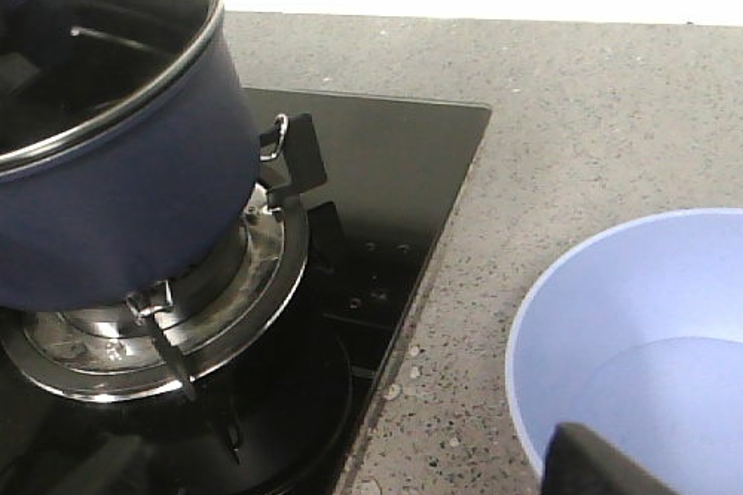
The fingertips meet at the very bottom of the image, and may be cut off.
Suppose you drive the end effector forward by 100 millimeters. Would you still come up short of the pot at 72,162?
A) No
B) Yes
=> B)
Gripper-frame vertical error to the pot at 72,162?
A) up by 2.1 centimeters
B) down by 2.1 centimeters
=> A)
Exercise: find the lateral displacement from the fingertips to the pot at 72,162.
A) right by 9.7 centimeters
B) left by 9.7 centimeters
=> B)
